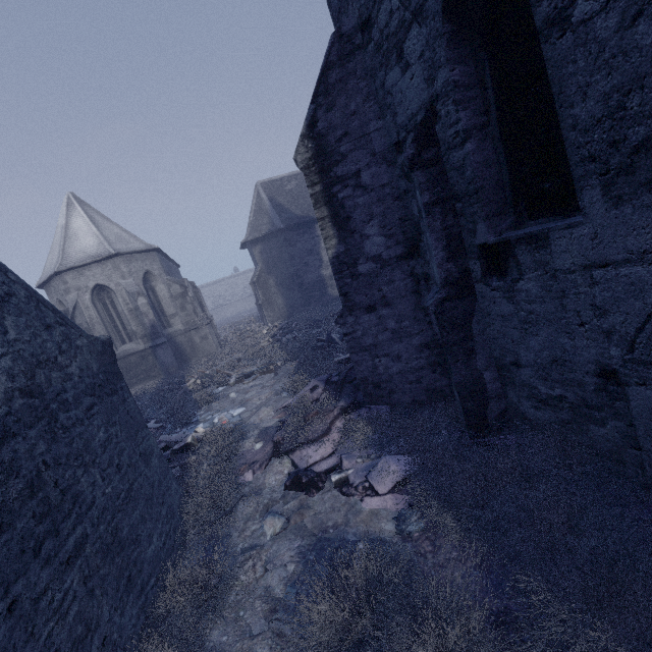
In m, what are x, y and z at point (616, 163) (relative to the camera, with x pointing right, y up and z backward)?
(2.15, 1.20, -2.41)

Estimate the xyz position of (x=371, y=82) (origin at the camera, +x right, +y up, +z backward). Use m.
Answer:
(0.64, 3.44, -4.59)

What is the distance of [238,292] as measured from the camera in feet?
248

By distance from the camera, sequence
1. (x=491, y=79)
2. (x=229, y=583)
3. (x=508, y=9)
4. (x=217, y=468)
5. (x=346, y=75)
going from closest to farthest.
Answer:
(x=508, y=9)
(x=491, y=79)
(x=229, y=583)
(x=346, y=75)
(x=217, y=468)

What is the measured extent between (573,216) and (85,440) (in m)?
5.61

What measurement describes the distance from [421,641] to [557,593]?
109 centimetres

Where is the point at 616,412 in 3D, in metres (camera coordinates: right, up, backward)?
(2.76, -0.82, -3.10)

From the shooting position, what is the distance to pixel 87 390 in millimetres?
4039

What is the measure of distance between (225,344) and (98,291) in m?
8.85

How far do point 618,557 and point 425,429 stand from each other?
8.15 ft

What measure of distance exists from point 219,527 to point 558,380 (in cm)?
486

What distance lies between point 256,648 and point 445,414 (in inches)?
148

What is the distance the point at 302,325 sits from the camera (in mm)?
19000

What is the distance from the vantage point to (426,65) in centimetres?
363

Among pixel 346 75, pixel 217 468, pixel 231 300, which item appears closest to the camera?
pixel 346 75

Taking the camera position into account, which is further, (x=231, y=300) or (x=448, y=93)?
(x=231, y=300)

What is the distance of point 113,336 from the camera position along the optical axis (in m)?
18.2

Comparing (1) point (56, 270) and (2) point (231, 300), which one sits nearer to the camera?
(1) point (56, 270)

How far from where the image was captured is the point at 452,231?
4074 mm

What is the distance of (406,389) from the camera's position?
19.0 ft

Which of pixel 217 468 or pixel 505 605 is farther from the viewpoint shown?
pixel 217 468

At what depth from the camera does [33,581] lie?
2.44 m

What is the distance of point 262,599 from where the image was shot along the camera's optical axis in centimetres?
352
